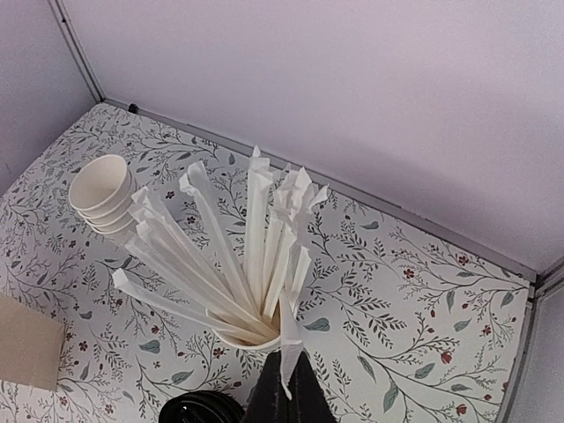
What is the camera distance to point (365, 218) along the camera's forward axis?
44.0 cm

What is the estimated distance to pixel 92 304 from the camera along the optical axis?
38.7 centimetres

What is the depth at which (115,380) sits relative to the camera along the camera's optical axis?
0.320 m

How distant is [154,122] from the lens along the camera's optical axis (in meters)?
0.636

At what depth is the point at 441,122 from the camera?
317 mm

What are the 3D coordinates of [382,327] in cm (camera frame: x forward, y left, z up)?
(34.6, -12.5, -14.8)

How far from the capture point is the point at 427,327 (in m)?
0.337

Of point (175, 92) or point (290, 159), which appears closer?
point (290, 159)

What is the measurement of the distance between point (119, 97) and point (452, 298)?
91.1cm

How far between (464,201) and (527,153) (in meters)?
0.126

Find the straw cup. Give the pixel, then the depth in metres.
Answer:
(252,340), 0.257 metres

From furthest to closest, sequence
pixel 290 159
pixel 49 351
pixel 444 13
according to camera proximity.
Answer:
pixel 290 159 > pixel 49 351 > pixel 444 13

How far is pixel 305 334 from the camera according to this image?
13.83 inches

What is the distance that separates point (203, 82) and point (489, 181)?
1.614 ft

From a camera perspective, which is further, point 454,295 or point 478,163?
point 454,295

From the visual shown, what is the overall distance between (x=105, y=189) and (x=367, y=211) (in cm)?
38.0

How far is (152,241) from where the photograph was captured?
0.693 feet

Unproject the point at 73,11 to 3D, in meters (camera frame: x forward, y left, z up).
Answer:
(0.524, 0.541, 0.510)
